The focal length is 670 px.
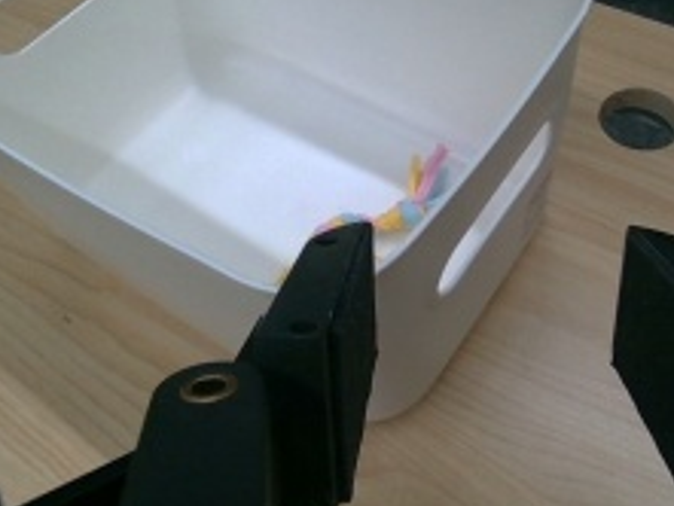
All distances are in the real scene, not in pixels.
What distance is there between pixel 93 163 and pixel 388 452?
0.24 m

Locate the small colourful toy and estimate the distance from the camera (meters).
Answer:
[391,211], 0.363 meters

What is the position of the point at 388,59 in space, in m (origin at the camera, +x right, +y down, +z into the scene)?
(0.029, -0.105, 0.362)

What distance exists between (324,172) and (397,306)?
0.640 ft

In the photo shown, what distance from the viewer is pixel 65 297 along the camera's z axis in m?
0.38

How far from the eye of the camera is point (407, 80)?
0.36 m

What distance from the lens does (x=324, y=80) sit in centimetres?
41.4

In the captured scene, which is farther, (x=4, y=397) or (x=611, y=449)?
(x=4, y=397)

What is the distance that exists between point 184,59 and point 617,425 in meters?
0.33

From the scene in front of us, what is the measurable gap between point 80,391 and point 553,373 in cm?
23.1

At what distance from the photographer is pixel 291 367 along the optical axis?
7.5 cm

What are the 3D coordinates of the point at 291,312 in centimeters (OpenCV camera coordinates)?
(-0.5, 0.7, 8.1)

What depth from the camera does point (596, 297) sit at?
12.62 inches

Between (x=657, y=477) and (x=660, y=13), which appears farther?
(x=660, y=13)

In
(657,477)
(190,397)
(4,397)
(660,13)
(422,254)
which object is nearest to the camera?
(190,397)

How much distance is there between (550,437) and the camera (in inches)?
11.42

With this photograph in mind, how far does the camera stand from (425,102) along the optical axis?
366 millimetres

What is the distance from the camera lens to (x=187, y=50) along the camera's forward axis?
426 millimetres
